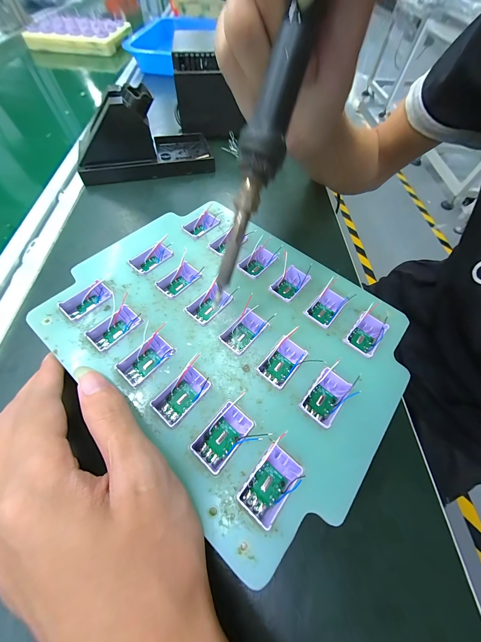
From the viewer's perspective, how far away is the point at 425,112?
0.245m

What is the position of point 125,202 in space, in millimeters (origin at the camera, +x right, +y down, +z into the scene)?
(-136, -139, 268)

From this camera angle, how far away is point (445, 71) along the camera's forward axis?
0.742 ft

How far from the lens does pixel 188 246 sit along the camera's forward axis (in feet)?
0.622

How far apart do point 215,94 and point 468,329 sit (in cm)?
42.6

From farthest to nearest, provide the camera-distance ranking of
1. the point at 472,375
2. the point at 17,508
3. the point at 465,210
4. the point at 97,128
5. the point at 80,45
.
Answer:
1. the point at 465,210
2. the point at 80,45
3. the point at 472,375
4. the point at 97,128
5. the point at 17,508

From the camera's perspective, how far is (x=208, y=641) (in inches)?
3.11

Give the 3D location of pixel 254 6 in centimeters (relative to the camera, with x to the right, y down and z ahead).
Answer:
(0.6, -12.9, 9.3)

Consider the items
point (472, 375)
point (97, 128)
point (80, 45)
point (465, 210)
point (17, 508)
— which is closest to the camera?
point (17, 508)

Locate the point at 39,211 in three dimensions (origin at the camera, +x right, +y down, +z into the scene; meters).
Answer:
(-0.217, -0.118, 0.245)

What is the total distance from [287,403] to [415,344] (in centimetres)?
29.7

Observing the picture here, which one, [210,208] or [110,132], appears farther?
[110,132]

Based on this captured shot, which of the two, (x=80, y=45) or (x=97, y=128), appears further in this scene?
(x=80, y=45)

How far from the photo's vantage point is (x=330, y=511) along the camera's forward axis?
0.108 metres

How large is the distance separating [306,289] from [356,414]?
0.090 metres

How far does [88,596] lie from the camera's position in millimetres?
75

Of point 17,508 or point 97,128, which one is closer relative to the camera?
point 17,508

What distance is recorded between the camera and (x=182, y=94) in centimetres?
29.3

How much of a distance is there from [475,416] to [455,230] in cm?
168.2

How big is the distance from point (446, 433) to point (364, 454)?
269 mm

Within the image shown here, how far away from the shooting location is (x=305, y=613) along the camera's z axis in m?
0.111

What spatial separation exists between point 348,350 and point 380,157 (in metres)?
0.307

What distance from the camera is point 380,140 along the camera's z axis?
0.289 metres
